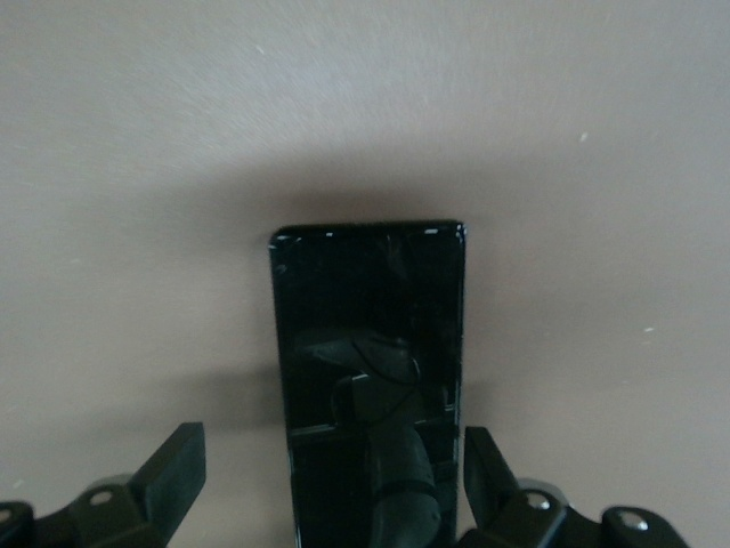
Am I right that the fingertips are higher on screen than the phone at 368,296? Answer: No
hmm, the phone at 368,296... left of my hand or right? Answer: Right
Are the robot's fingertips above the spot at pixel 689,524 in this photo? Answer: Yes
